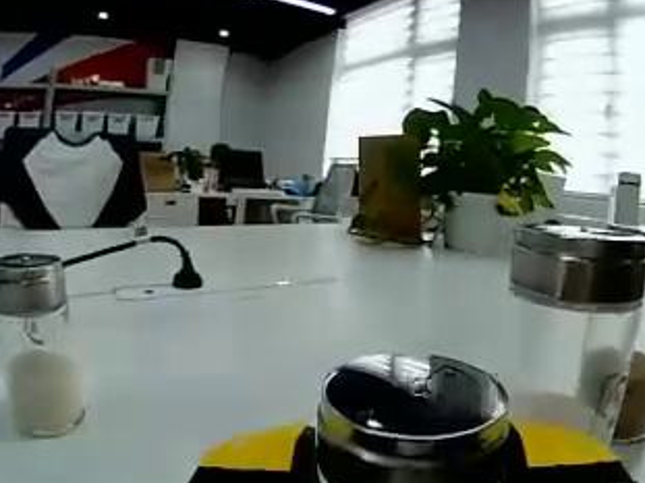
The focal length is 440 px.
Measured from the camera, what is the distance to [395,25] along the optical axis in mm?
3591

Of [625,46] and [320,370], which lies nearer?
[320,370]

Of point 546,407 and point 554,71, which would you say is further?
point 554,71

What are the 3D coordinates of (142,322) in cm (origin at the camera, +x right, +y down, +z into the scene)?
(-16.8, 7.2, 37.1)

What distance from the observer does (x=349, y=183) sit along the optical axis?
106.89 inches

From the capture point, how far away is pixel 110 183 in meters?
1.153

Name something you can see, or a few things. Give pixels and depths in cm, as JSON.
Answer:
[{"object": "white table", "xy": [212, 345], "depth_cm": 33.5}, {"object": "potted plant", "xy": [482, 158], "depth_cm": 85.7}]

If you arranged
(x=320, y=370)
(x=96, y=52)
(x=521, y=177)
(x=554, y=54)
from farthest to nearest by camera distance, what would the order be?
(x=96, y=52)
(x=554, y=54)
(x=521, y=177)
(x=320, y=370)

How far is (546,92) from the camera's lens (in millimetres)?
2331

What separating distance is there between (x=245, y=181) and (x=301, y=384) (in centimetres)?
321.6

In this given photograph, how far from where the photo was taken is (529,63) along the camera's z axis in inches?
93.41

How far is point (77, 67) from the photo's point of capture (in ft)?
13.957

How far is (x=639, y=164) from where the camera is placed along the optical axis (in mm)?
1852

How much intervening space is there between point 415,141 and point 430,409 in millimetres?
902

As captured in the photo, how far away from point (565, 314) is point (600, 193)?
96.28 inches

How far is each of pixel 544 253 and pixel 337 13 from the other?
4621mm

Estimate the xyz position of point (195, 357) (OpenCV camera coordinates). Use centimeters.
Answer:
(-9.7, 8.5, 30.8)

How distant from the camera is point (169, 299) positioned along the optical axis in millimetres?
453
